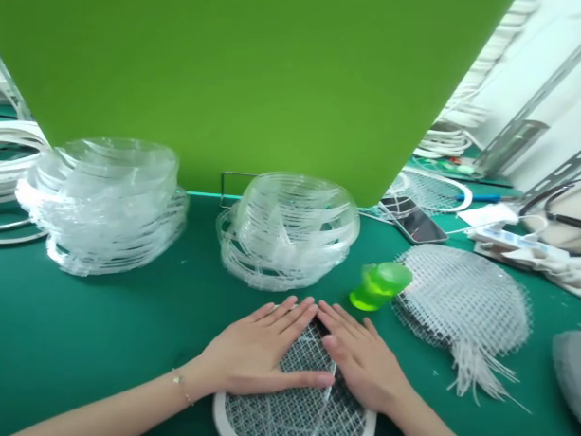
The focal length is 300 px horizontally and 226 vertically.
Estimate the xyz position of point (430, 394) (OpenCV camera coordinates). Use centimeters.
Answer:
(16.7, 27.6, 32.5)

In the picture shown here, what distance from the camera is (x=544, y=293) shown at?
0.53 meters

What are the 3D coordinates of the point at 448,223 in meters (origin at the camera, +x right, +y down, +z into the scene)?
(0.325, 0.018, 0.646)

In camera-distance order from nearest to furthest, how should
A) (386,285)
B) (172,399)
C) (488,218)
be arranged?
(172,399), (386,285), (488,218)

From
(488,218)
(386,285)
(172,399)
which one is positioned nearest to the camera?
(172,399)

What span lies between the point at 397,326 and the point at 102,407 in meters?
0.36

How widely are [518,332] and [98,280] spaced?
0.60 m

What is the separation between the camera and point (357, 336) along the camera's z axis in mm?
335

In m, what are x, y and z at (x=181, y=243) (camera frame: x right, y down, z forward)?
(-0.176, 0.055, 0.464)

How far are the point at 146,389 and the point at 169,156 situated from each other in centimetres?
39.9

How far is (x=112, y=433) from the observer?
0.656 ft

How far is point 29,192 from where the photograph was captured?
32.5 centimetres

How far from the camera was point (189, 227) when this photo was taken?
49.7 cm

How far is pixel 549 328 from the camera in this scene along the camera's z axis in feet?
1.46

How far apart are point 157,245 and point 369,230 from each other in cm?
40.7

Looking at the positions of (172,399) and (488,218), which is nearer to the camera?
(172,399)

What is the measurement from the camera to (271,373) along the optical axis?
0.26 m

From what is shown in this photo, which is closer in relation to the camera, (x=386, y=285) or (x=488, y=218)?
(x=386, y=285)

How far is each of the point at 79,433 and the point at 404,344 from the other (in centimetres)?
37.3

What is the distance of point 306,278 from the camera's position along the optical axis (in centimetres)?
40.5

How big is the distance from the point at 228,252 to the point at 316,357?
0.730 ft

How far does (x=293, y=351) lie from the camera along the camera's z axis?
1.072 ft
